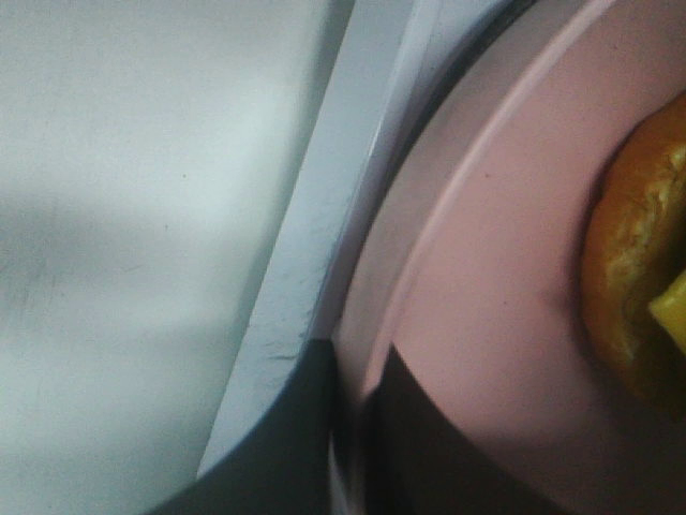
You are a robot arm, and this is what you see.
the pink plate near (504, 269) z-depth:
0.13 metres.
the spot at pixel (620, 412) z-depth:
0.16 metres.
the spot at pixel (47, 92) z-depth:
0.13 metres.
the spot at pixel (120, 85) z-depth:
0.14 metres.
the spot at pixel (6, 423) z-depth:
0.14 metres.
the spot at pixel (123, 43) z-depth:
0.14 metres.
